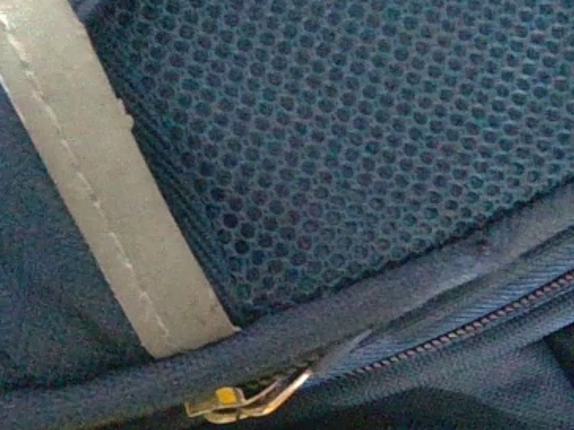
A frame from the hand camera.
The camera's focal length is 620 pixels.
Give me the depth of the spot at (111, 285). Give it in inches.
About 2.9 in.
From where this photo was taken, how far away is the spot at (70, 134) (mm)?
About 71 mm.
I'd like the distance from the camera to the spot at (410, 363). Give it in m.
About 0.093 m.
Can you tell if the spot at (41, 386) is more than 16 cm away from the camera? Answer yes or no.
No.
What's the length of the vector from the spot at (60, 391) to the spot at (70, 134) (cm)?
About 3.1 cm.
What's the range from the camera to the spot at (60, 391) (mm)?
About 72 mm.
